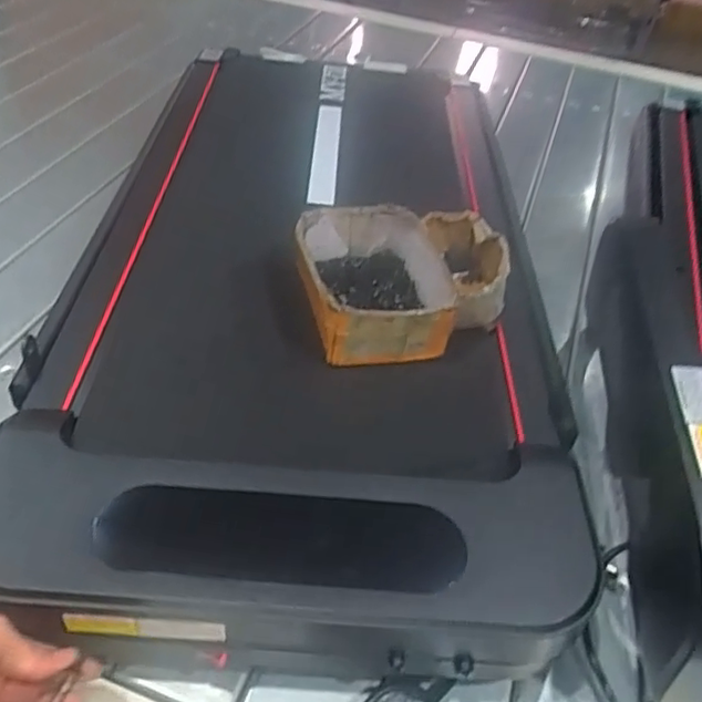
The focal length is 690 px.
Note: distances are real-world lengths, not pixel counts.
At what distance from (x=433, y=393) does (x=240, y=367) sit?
0.192 m

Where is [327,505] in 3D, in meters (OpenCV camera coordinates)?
(-0.019, 0.120, 0.534)

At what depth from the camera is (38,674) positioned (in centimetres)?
45.5

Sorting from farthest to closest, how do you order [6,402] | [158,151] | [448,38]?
[448,38] → [158,151] → [6,402]

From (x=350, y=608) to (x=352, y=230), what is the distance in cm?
46.5

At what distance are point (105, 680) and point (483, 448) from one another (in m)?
0.375

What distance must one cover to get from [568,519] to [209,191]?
4.062 feet

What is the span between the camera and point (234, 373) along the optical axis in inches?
26.01

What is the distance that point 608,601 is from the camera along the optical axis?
2.034 feet

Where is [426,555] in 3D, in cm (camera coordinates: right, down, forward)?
(5.6, 15.1, 50.7)

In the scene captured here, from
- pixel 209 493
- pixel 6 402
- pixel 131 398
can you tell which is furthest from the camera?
pixel 6 402

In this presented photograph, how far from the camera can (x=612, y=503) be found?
70.0 centimetres

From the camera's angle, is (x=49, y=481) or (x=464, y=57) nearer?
(x=49, y=481)

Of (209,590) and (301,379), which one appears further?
(301,379)

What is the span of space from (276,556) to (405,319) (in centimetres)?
25.5

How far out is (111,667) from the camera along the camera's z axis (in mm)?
535

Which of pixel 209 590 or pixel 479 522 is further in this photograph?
pixel 479 522

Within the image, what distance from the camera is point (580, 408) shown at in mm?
823

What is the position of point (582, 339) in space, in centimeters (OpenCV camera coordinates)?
(29.8, -1.5, 88.1)

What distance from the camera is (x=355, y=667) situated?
1.673 ft

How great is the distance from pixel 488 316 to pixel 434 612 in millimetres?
368

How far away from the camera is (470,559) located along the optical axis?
1.656 feet

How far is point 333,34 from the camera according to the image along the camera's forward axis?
1709mm
